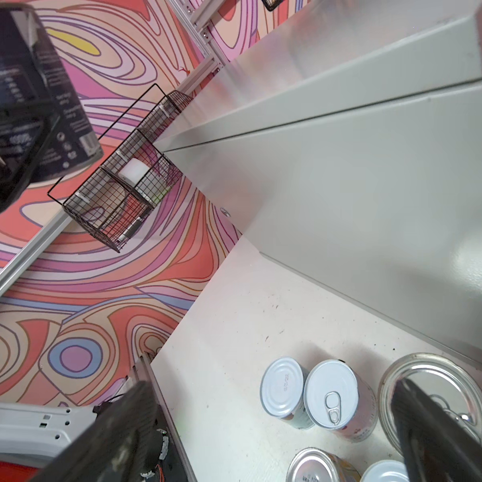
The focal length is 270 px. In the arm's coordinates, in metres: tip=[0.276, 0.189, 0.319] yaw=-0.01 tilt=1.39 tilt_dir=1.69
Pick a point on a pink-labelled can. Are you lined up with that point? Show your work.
Pink-labelled can: at (340, 400)
Spot straight below the gripper: below the image
Offset right in the image ≈ -0.068 m
Offset up in the image ≈ 0.092 m
Image right, in the arm's axes = (cos(yaw), sin(yaw)) = (cos(-0.01), sin(-0.01)) = (1.000, -0.010)
Image up, in the arm's axes = (-sin(yaw), cos(yaw)) = (0.010, 1.000)
Move = offset right × image right + offset up × image up = -0.068 × (1.000, -0.010) + 0.092 × (0.010, 1.000) = (-0.067, 0.093) m
New position = tip + move = (0.276, 0.189) + (-0.067, 0.093) = (0.209, 0.282) m
Length of the move = √((-0.067)² + 0.093²) = 0.115 m
Lined up (within 0.02 m)? 0.115 ≥ 0.02, so no
